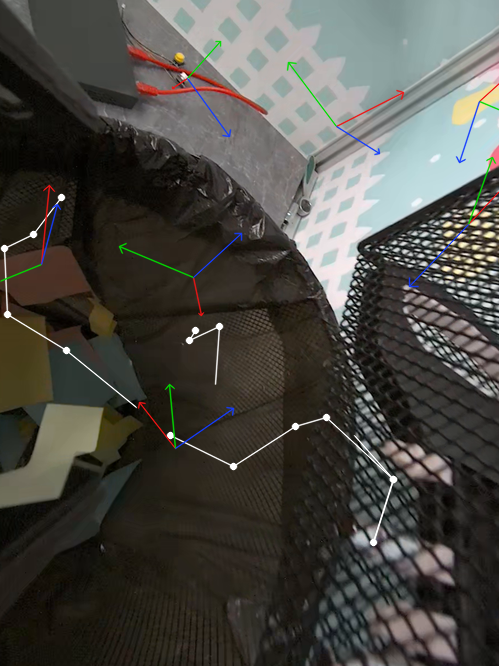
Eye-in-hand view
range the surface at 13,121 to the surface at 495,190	143 mm
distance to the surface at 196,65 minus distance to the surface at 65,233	346 mm
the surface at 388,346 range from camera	144 mm
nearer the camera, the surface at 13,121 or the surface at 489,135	the surface at 13,121
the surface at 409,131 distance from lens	566 mm
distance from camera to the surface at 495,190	127 mm
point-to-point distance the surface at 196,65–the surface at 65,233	514 mm
